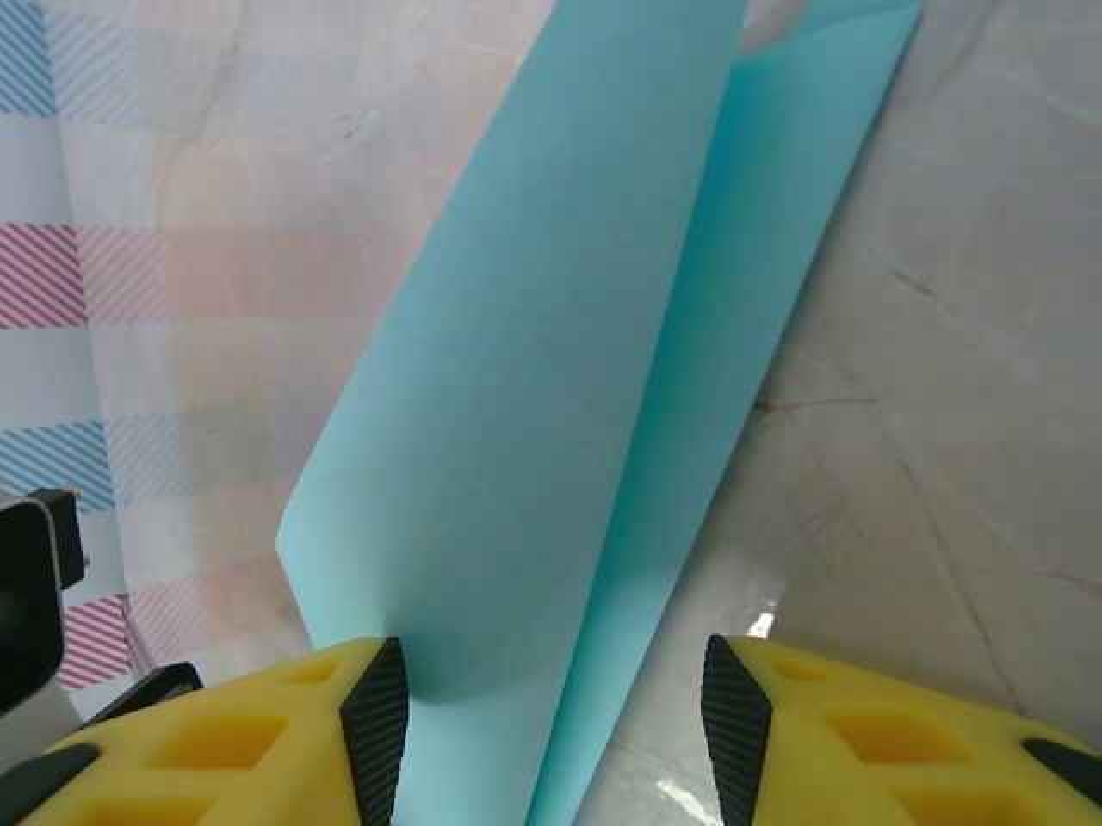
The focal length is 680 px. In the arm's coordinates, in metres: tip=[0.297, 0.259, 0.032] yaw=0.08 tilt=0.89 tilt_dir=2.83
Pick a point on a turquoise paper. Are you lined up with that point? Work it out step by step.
Turquoise paper: at (472, 480)
Going straight down, the gripper lands at: (650, 624)
Gap right in the image ≈ -0.010 m
Gap up in the image ≈ 0.026 m
Image right, in the arm's axes = (cos(yaw), sin(yaw)) = (cos(0.08), sin(0.08)) = (0.997, 0.080)
Image up, in the arm's axes = (-sin(yaw), cos(yaw)) = (-0.080, 0.997)
Move = gap right × image right + gap up × image up = -0.010 × (0.997, 0.080) + 0.026 × (-0.080, 0.997) = (-0.012, 0.025) m
Goal = tip + move = (0.297, 0.259) + (-0.012, 0.025) = (0.285, 0.284) m
Distance to move = √((-0.012)² + 0.025²) = 0.028 m
Lined up (within 0.02 m)? 0.028 ≥ 0.02, so no
